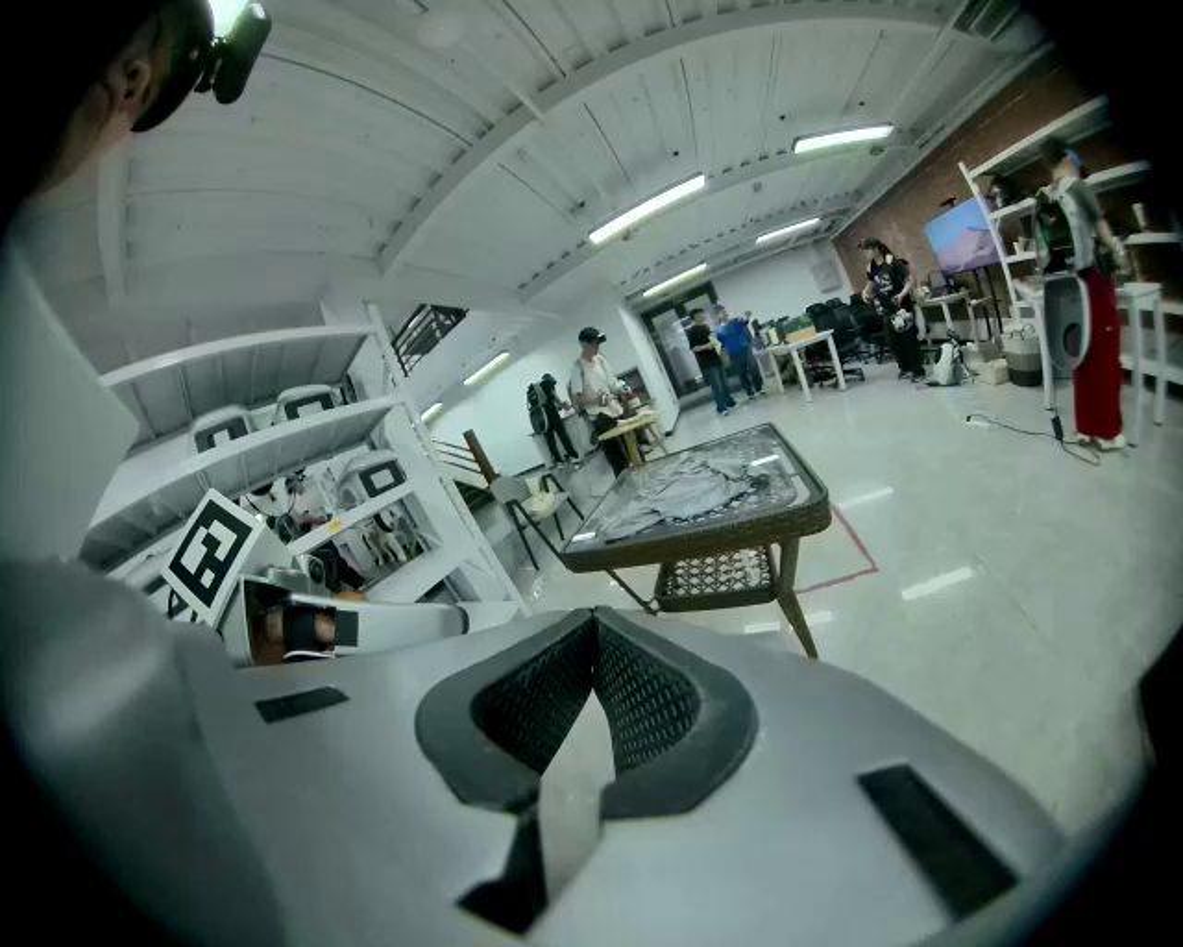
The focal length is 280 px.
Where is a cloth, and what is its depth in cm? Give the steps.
Pixel: (688, 489)
Edge pixels: (601, 527), (744, 461)
Size in the image = √((744 - 601)² + (527 - 461)²) = 157 px
Actual size ≈ 38.7 cm
Distance from the camera = focal length · actual size / size in the image = 280 · 38.7 / 157 = 69.0 cm
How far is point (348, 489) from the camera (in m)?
1.110
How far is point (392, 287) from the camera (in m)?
1.785
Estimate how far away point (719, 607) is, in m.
0.739
